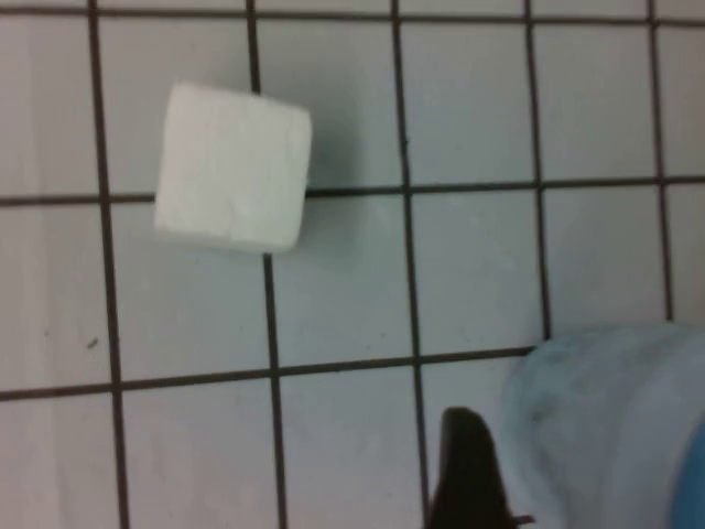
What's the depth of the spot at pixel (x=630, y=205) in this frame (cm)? roughly 34 centimeters
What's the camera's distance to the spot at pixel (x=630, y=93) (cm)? roughly 34 centimeters
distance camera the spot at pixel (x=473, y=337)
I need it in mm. roughly 327 millimeters
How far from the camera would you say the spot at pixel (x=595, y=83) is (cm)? roughly 34 centimeters
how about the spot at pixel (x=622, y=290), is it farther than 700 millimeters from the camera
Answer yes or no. no
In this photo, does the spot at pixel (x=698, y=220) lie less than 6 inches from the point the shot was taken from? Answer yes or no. no
